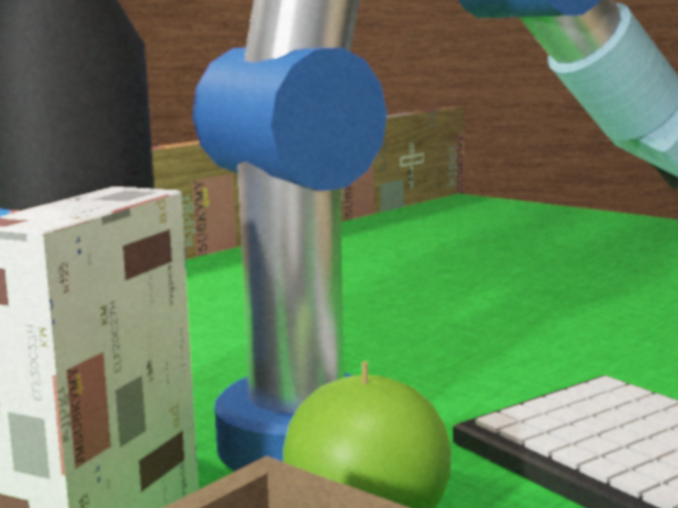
In this image, the depth of the box seen at (83, 368) is roughly 16 in.
Seen from the camera, of the spot at pixel (360, 139) and the spot at pixel (71, 289) the further one is the spot at pixel (360, 139).
Weighing the spot at pixel (273, 77) against the spot at pixel (530, 14) for camera distance, the nearer is the spot at pixel (273, 77).
The picture puts the spot at pixel (639, 392) at a depth of 24 in.
The spot at pixel (578, 490) lies at roughly 19 in from the camera.
